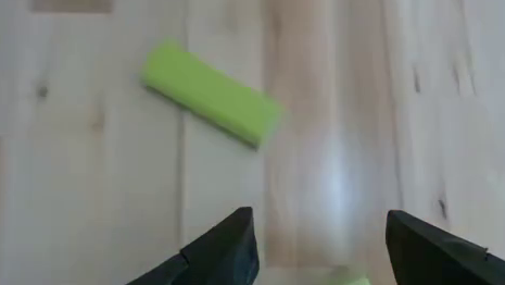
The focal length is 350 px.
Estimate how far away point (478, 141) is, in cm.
21.0
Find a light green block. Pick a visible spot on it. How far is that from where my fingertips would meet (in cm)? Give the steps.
Where the fingertips would meet: at (325, 223), depth: about 10.9 cm
Light green block: at (236, 107), depth: about 18.7 cm
Forward = object depth - fingertip depth = 18.7 - 10.9 = 7.8 cm
Right of the fingertips: about -4.0 cm
Down from the fingertips: about -4.8 cm
Straight-line distance = sqrt(forward^2 + right^2 + down^2) = sqrt(7.8^2 + (-4.0)^2 + (-4.8)^2) = 10.0 cm
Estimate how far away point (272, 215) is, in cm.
19.1
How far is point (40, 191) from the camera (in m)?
0.182
